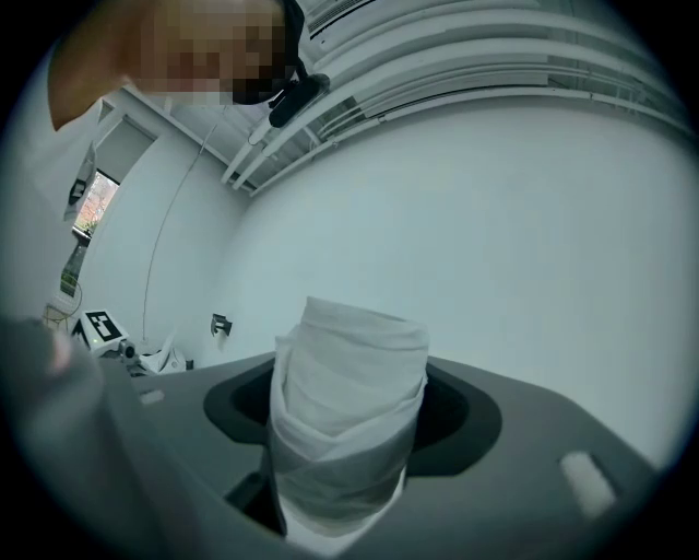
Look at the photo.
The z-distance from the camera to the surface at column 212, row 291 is 1.8 meters.
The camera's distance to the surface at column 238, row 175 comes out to 2.1 meters.
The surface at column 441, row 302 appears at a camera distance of 0.4 meters.
